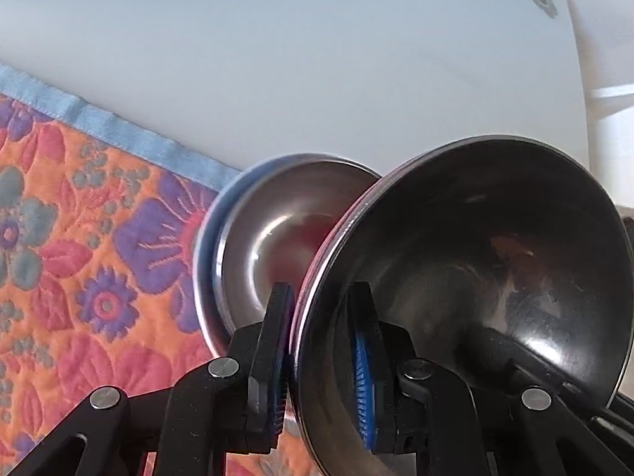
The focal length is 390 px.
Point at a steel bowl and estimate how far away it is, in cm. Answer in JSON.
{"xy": [282, 218], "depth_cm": 19.5}
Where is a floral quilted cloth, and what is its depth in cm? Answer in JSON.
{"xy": [4, 261], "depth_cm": 18.4}
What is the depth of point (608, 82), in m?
0.654
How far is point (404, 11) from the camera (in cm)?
36.9
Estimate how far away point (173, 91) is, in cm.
25.9
